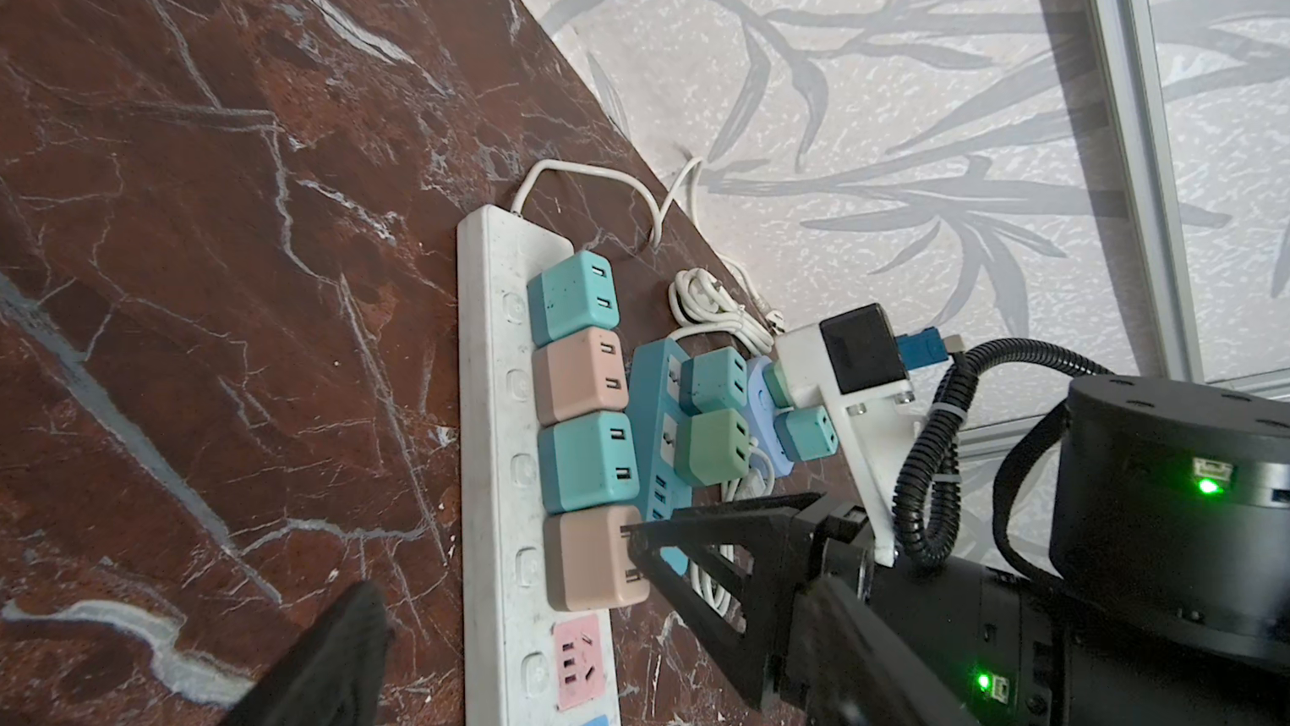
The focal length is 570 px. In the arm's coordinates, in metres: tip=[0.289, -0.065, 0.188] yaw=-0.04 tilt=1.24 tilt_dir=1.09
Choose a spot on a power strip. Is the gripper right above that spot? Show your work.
Power strip: at (491, 416)
Going straight down, the gripper lands at: (171, 651)
Gap right in the image ≈ 0.099 m
Gap up in the image ≈ 0.097 m
Image right, in the arm's axes = (cos(yaw), sin(yaw)) = (cos(-0.04), sin(-0.04)) = (0.999, -0.040)
Image up, in the arm's axes = (-sin(yaw), cos(yaw)) = (0.040, 0.999)
Move = gap right × image right + gap up × image up = 0.099 × (0.999, -0.040) + 0.097 × (0.040, 0.999) = (0.103, 0.093) m
New position = tip + move = (0.289, -0.065) + (0.103, 0.093) = (0.392, 0.028) m
Distance to move = √(0.103² + 0.093²) = 0.139 m
Lined up (within 0.02 m)? 0.139 ≥ 0.02, so no
